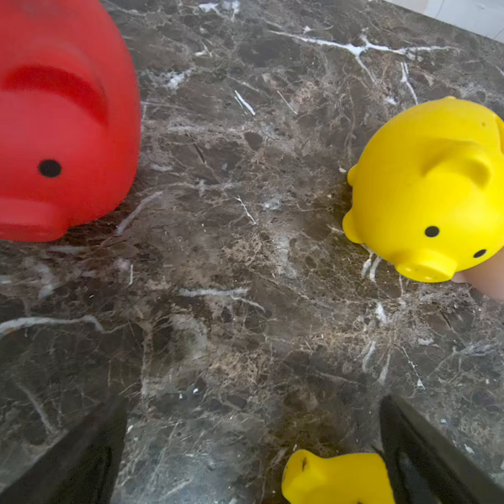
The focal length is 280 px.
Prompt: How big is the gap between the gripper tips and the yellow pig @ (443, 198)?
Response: Roughly 5.9 inches

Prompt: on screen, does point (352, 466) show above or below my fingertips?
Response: Below

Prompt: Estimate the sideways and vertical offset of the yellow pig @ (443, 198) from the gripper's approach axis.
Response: Right: 4.3 inches / up: 1.6 inches

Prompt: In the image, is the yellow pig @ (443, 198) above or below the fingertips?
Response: Above

